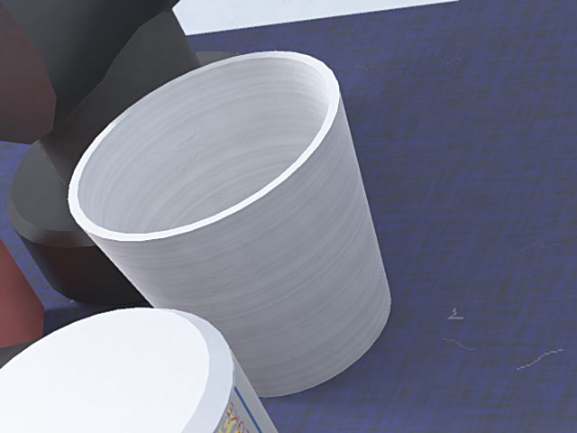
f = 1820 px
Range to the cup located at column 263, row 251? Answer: 51.8cm
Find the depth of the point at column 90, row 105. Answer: 60.6cm
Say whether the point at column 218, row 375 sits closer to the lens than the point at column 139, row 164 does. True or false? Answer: true
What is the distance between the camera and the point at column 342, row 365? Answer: 55.8cm
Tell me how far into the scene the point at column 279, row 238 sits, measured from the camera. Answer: 51.8cm
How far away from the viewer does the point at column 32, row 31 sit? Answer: 55.9cm
